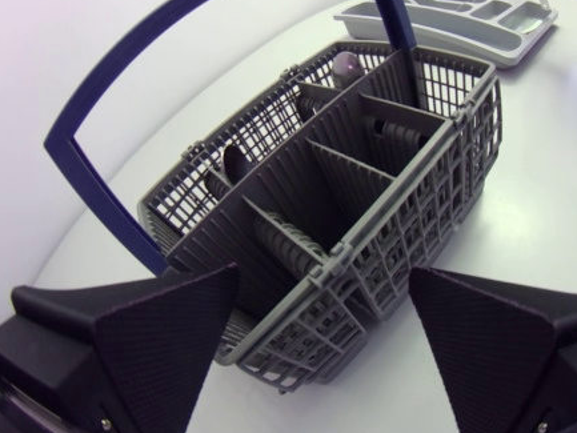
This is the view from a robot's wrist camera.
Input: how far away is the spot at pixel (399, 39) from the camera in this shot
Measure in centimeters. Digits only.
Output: 17.8
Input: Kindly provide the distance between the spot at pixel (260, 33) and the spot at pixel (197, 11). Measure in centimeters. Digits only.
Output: 18.9
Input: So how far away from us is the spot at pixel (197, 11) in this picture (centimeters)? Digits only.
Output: 55.7
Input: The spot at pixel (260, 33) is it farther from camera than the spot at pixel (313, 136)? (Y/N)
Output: Y
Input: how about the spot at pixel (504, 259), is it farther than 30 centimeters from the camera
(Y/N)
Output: N
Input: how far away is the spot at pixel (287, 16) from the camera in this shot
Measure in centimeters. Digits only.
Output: 70.7
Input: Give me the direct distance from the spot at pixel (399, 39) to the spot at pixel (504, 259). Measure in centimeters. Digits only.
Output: 18.1
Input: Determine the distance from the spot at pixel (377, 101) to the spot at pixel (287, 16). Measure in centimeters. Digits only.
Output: 71.9
